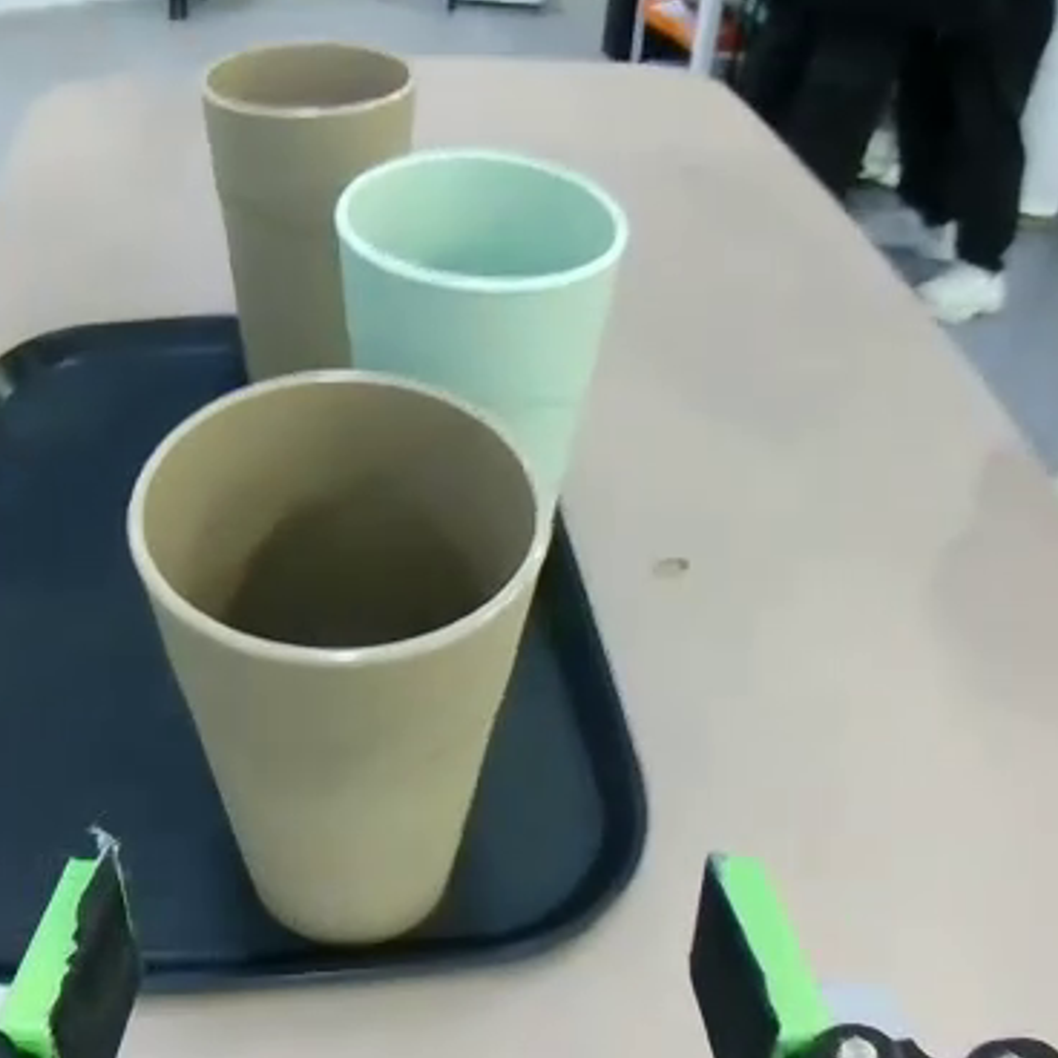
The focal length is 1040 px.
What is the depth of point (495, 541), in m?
0.239
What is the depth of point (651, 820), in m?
0.338
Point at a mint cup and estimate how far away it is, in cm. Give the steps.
Pixel: (472, 334)
Edge pixels: (344, 280), (599, 349)
Span in the image = √((599 − 344)² + (349 − 280)²) = 264 px
Physical span ≈ 7.6 cm
Depth = focal length × physical span ÷ span in the image = 1040 × 7.6 ÷ 264 = 29.9 cm
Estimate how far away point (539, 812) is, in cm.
33.6
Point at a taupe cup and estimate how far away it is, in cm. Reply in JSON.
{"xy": [337, 536], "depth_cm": 27.3}
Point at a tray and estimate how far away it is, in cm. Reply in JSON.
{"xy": [35, 723], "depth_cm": 35.6}
